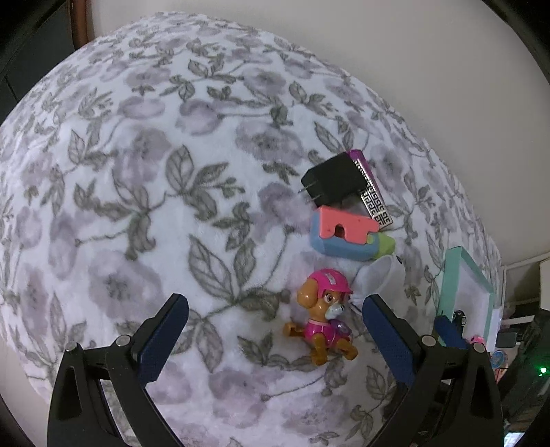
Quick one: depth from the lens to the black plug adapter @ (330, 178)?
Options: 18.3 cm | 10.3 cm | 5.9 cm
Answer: 18.3 cm
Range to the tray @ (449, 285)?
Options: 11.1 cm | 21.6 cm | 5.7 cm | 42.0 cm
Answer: 21.6 cm
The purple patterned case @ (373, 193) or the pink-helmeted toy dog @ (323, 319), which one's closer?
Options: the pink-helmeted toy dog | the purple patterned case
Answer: the pink-helmeted toy dog
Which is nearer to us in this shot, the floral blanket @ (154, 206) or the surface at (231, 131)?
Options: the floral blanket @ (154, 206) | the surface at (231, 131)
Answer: the floral blanket @ (154, 206)
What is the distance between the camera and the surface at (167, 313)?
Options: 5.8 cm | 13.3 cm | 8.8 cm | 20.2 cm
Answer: 8.8 cm
